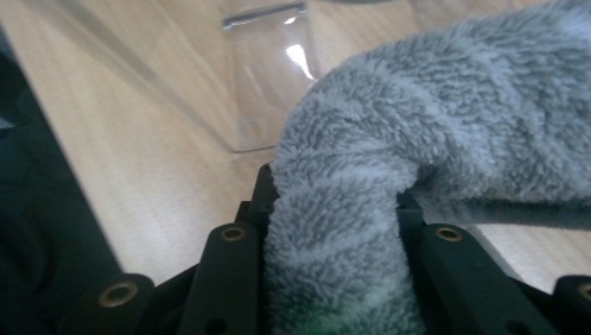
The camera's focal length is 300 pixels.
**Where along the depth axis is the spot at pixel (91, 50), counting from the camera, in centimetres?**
Along the camera's viewing axis, the spot at pixel (91, 50) is 17.1 centimetres out.

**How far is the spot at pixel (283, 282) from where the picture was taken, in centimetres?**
The spot at pixel (283, 282) lies at roughly 6.8 centimetres from the camera.

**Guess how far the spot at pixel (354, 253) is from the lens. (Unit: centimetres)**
The spot at pixel (354, 253) appears at a camera distance of 6.7 centimetres.

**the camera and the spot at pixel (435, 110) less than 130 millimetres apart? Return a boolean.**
true

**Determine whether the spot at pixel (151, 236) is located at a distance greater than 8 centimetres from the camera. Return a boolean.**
true

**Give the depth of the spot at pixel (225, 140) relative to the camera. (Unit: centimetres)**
Relative to the camera, the spot at pixel (225, 140) sits at a depth of 14.9 centimetres.

